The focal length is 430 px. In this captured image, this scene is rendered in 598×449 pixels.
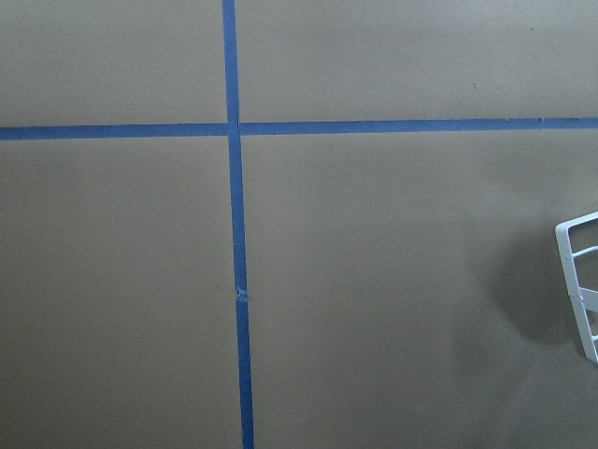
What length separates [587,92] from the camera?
38.5 centimetres

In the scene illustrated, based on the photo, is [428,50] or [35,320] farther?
[428,50]

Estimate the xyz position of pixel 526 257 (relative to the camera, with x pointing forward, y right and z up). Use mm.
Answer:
(386, 202, -27)

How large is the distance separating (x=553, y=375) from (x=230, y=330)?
0.29m

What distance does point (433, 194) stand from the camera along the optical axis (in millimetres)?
373

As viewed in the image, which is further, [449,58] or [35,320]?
[449,58]

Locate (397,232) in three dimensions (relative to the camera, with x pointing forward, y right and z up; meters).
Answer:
(0.371, 0.084, -0.005)

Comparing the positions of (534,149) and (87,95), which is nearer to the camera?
(87,95)

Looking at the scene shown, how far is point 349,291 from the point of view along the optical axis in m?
0.37

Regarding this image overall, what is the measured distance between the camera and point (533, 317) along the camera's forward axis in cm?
39.0

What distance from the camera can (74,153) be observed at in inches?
13.28

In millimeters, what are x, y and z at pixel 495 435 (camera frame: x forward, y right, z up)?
(391, 177, -188)

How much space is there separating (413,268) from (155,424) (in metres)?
0.25

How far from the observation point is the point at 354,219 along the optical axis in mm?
366

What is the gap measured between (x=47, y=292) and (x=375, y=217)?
0.27 metres

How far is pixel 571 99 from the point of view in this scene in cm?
38.3

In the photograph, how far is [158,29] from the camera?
340 millimetres

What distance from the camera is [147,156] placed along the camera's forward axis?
1.128 feet

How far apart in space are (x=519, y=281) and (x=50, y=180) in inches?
15.74

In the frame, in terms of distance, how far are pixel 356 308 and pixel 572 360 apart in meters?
0.21

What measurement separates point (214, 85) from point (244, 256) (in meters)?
0.14
